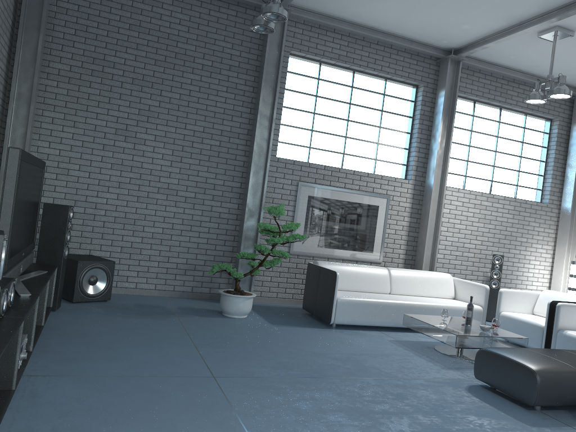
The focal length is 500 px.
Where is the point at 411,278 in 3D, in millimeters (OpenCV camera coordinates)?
(1678, 845, 6780)

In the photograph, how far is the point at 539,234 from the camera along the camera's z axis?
8.55 m

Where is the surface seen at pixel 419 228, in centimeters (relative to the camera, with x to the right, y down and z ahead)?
(200, 18, 757)

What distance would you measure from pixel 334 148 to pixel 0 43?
4339 millimetres

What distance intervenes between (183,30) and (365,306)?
412cm

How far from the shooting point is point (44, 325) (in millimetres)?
3970

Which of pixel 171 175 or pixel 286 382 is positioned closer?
pixel 286 382

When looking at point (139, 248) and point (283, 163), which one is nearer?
point (139, 248)

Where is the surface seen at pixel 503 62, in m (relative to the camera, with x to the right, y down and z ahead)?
(3.33, -2.37, 7.70)

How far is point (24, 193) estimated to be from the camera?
332 cm

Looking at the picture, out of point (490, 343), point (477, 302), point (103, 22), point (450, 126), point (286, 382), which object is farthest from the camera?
point (450, 126)

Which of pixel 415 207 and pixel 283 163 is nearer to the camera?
pixel 283 163

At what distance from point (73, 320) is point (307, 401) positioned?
2509mm

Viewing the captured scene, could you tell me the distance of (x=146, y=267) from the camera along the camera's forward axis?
6305 mm

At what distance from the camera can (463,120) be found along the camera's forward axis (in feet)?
26.7

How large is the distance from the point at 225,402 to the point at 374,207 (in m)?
4.75

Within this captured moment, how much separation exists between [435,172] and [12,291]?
5995mm

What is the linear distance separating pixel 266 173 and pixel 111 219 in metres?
2.02

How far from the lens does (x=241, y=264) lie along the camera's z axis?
651 cm

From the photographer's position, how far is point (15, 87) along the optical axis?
5.51 m

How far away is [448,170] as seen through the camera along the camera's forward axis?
8.08m

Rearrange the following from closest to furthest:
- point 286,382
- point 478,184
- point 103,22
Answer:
point 286,382
point 103,22
point 478,184

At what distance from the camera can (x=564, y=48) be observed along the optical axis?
22.6 feet
